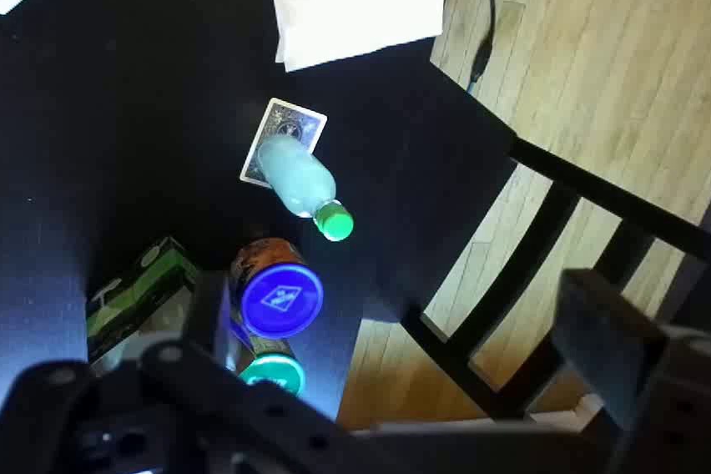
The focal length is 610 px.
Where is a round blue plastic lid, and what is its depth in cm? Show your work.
Position in the image: (281, 301)
Edge pixels: (241, 301), (322, 301)
Span in the image = 322 − 241 = 81 px
Real span ≈ 8.8 cm
Distance = focal length × real span / span in the image = 610 × 8.8 / 81 = 66.3 cm
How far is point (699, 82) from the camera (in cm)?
201.2
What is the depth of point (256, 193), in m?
0.644
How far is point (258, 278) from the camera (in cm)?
63.7
